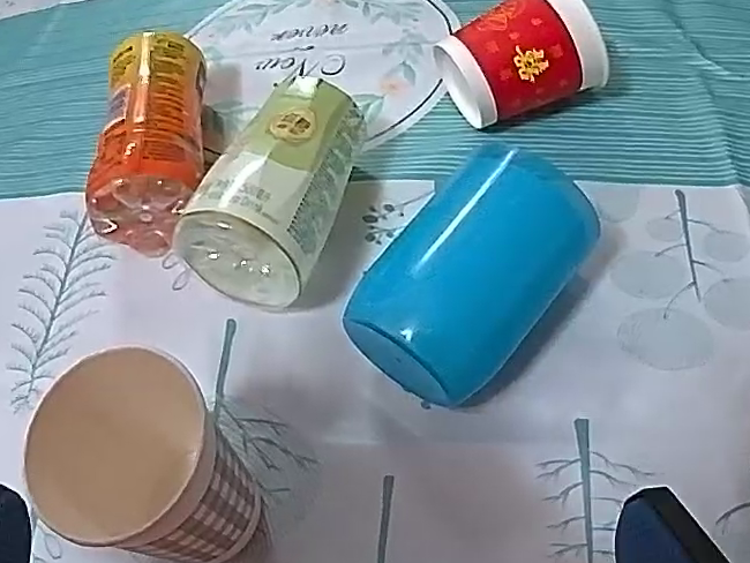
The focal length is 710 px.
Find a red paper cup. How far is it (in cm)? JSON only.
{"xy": [533, 50], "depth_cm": 34.6}
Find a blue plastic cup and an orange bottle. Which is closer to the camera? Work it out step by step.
Blue plastic cup: pixel (501, 238), depth ~ 28.0 cm
Orange bottle: pixel (149, 159), depth ~ 34.7 cm
Comparison: 28.0 < 34.7
Answer: blue plastic cup
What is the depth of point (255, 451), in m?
0.315
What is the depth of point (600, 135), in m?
0.373
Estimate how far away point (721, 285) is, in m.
0.307
